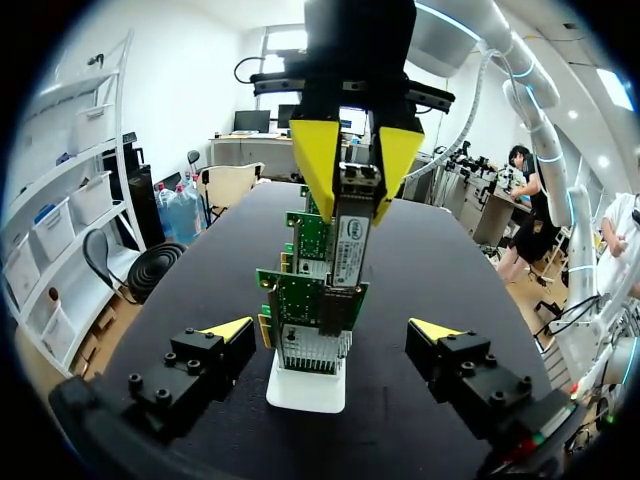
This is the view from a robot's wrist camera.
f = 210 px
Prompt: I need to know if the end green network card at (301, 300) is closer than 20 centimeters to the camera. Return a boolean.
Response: True

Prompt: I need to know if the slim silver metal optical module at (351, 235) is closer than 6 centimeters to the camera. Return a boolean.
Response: False

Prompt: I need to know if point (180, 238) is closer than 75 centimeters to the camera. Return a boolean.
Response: False

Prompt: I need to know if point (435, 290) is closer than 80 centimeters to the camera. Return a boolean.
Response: True

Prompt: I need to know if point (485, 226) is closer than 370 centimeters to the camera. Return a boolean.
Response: True

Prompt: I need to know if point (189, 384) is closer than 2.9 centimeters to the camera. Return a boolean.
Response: False

